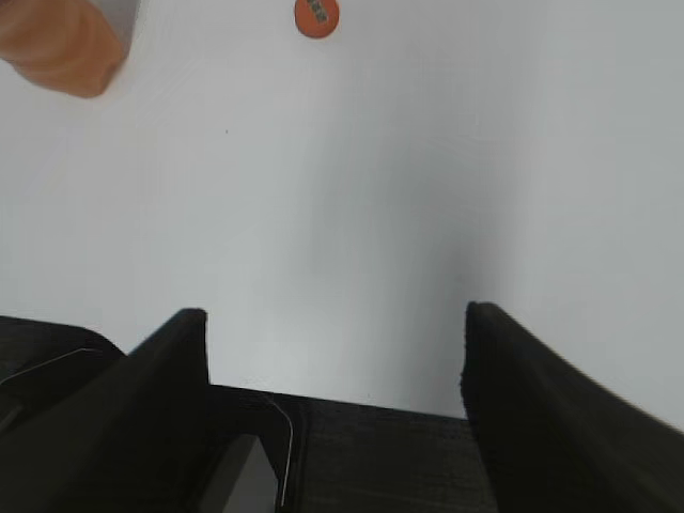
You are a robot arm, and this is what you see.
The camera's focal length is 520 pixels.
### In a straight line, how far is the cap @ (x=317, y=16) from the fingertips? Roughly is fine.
Approximately 11 in.

